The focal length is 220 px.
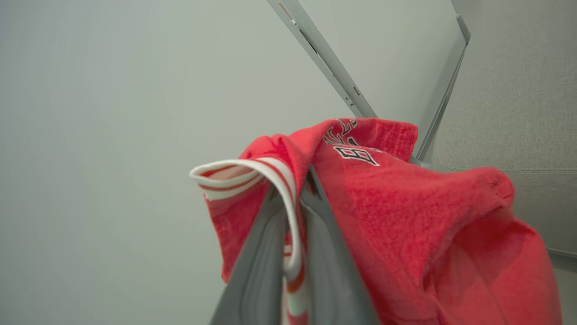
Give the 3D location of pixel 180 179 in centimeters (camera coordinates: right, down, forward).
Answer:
(-20.6, 4.8, 41.6)

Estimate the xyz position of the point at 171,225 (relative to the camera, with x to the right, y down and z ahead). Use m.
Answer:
(-0.221, 0.134, 0.408)

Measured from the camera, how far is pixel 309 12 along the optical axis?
0.583 metres

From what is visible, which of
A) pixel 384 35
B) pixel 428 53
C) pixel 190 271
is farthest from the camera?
pixel 428 53

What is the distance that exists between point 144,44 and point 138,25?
3.3cm

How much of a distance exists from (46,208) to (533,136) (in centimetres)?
83.1

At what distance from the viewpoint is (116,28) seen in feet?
1.163

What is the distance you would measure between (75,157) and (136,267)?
0.698ft

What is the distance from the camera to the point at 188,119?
42.2cm

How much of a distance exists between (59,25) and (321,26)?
558mm

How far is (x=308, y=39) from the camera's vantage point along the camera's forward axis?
0.586 m

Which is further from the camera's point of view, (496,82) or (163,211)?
(496,82)

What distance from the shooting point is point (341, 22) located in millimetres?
649

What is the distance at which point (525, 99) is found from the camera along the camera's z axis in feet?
1.435

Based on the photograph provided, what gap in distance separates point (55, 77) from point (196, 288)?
44.2 cm

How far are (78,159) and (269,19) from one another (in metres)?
0.473

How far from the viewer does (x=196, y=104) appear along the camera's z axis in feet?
1.405

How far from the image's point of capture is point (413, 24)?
0.852m

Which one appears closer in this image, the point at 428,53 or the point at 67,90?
the point at 67,90

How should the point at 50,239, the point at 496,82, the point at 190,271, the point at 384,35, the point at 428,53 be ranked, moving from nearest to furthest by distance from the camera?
the point at 50,239, the point at 190,271, the point at 496,82, the point at 384,35, the point at 428,53

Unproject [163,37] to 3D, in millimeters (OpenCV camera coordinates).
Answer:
(-230, -216, 394)

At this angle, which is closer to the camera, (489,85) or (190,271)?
(190,271)

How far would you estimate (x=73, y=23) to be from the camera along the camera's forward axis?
0.323m
